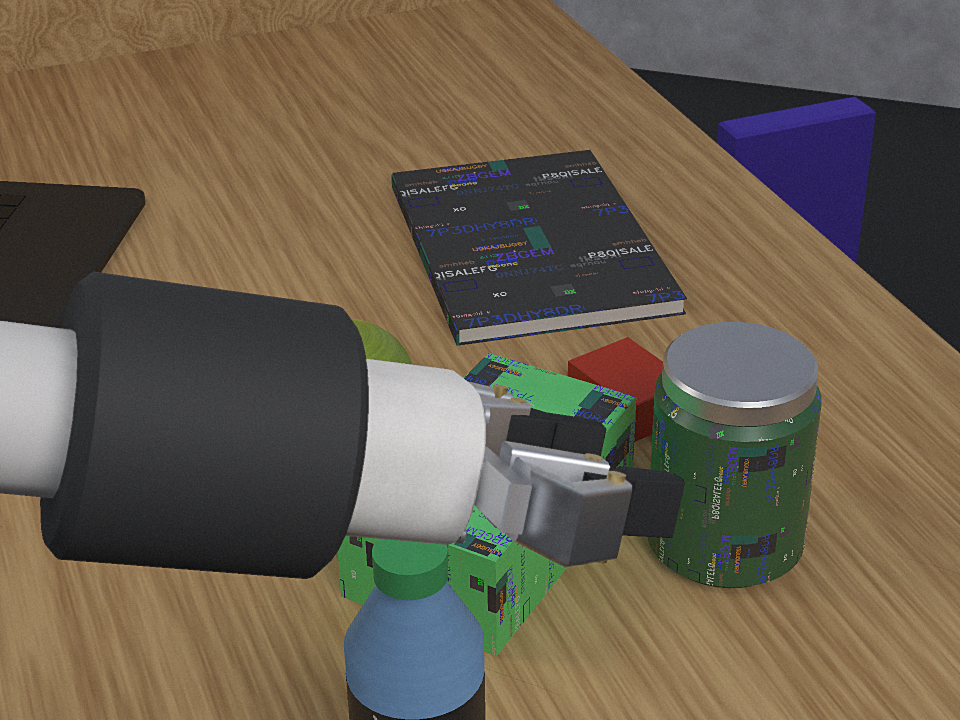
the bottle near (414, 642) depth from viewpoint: 0.67 meters.
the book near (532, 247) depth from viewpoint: 1.17 meters.
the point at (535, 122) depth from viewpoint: 1.36 meters.
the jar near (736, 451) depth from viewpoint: 0.83 meters.
